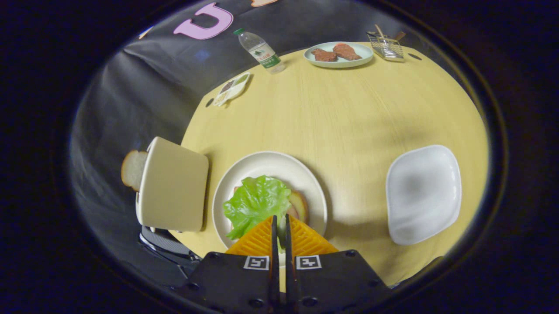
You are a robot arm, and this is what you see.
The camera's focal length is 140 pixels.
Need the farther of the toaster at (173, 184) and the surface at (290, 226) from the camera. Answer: toaster at (173, 184)
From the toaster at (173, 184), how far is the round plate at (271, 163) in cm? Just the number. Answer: 21.6
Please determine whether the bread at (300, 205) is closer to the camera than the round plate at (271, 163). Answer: Yes
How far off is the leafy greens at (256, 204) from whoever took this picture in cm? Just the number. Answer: 18.7
